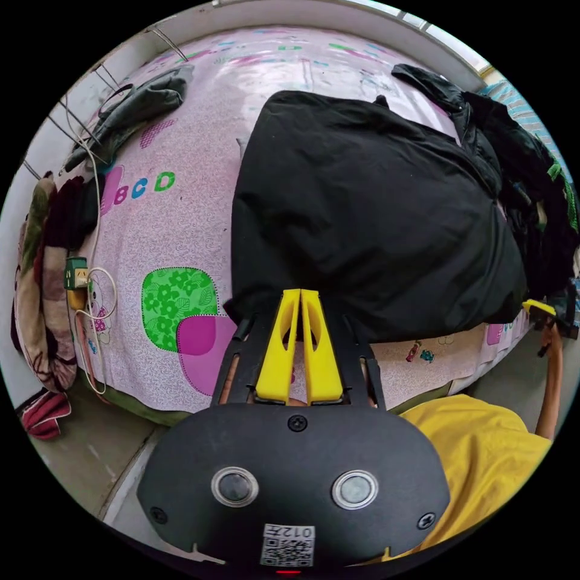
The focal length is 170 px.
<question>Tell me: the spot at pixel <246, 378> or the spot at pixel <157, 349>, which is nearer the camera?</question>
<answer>the spot at pixel <246, 378></answer>
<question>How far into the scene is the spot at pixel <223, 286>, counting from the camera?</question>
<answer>~20.7 centimetres</answer>
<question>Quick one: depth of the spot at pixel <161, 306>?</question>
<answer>~20.1 centimetres</answer>
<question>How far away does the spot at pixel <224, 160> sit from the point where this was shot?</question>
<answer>~19.6 centimetres</answer>
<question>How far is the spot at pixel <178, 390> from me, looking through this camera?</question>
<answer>~20.7 centimetres</answer>
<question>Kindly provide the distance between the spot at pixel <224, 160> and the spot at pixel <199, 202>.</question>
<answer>~7.6 centimetres</answer>
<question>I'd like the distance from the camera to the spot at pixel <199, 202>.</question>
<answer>~19.9 centimetres</answer>
